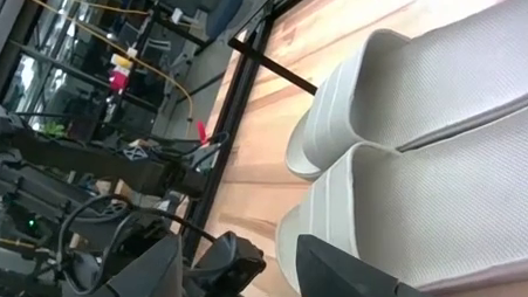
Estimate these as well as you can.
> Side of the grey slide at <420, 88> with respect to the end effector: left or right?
right
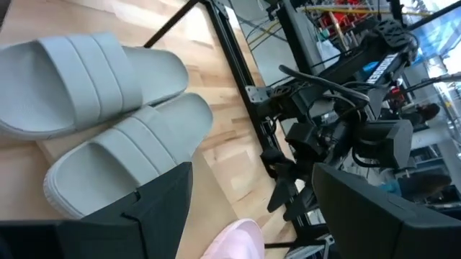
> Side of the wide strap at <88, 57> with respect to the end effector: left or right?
left
